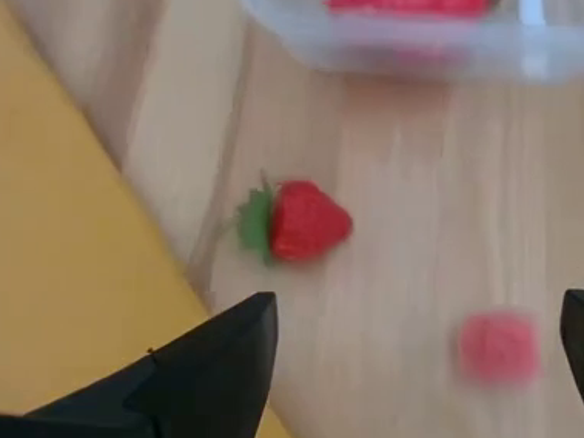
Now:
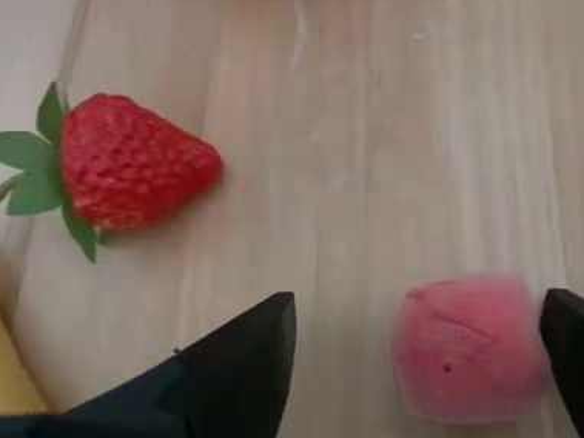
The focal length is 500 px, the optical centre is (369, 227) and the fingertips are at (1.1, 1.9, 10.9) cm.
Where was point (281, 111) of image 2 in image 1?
[384, 194]
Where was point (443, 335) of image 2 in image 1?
[497, 343]
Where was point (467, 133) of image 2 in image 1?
[498, 221]
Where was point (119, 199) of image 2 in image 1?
[306, 246]
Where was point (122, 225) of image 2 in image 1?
[297, 259]
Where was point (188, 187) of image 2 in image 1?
[336, 239]
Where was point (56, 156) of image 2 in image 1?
[267, 214]
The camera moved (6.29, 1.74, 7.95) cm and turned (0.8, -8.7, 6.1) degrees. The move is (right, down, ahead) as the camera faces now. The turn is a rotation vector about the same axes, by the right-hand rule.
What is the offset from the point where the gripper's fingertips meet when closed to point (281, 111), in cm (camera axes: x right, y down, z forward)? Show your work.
Same point in image 1: (384, 194)
Lens distortion: small
With the camera's turn undone = (384, 194) rotated by (-0.8, 8.7, -6.1) degrees = (457, 195)
Shift in x = 457 − 281 = 176 px
Pixels from centre = 457 − 369 = 88 px
Depth = (focal length × move right − pixels from centre × move ahead) / shift = (500 × 6.29 − 88 × 7.95) / 176 = (3145 − 699.6) / 176 = 2445.4 / 176 = 13.9 cm
Right of the camera = (x − centre x) × depth / focal length = (281 − 369) × 13.9 / 500 = -2.4 cm
Down from the camera = (y − centre y) × depth / focal length = (111 − 227) × 13.9 / 500 = -3.2 cm
From the fingertips = (right, down, depth) − fingertips = (-2.4, -3.2, 13.9) − (1.1, 1.9, 10.9) = (-3.5, -5.1, 3.0) cm
If I closed now, would that point be between the fingertips? no
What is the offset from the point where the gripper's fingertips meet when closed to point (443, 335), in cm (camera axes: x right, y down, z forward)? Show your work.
Same point in image 1: (497, 343)
Lens distortion: small
With the camera's turn undone = (497, 343) rotated by (-0.8, 8.7, -6.1) degrees = (595, 338)
Shift in x = 595 − 443 = 152 px
Pixels from centre = 595 − 369 = 226 px
Depth = (focal length × move right − pixels from centre × move ahead) / shift = (500 × 6.29 − 226 × 7.95) / 152 = (3145 − 1796.7) / 152 = 1348.3 / 152 = 8.9 cm
Right of the camera = (x − centre x) × depth / focal length = (443 − 369) × 8.9 / 500 = 1.3 cm
Down from the camera = (y − centre y) × depth / focal length = (335 − 227) × 8.9 / 500 = 1.9 cm
From the fingertips = (right, down, depth) − fingertips = (1.3, 1.9, 8.9) − (1.1, 1.9, 10.9) = (0.2, 0.0, -2.0) cm
If I closed now, would that point be between the fingertips? yes
